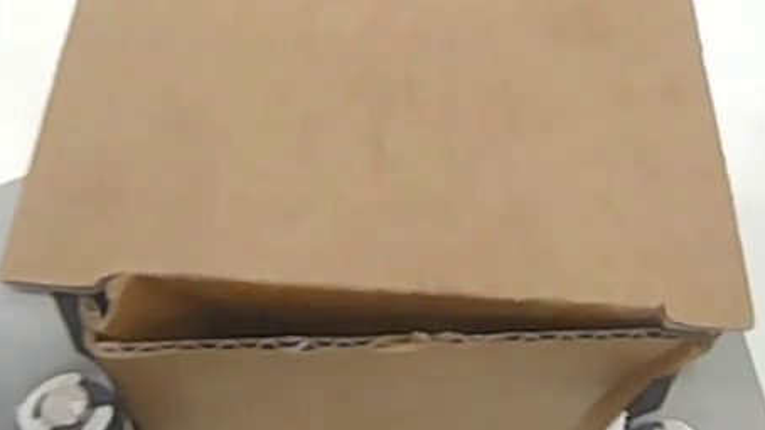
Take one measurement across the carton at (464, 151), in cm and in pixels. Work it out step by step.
True span ≈ 8.3 cm
Edge pixels: (43, 125), (724, 168)
Span in the image = √((724 − 43)² + (168 − 125)²) = 682 px
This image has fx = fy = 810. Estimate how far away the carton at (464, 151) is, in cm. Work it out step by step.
Depth = focal length × true span ÷ span in the image = 810 × 8.3 ÷ 682 = 9.9 cm
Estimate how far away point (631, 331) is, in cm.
9.2
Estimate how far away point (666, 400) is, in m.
0.10
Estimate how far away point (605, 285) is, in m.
0.09
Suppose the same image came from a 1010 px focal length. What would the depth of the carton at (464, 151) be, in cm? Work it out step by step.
Depth = focal length × true span ÷ span in the image = 1010 × 8.3 ÷ 682 = 12.3 cm
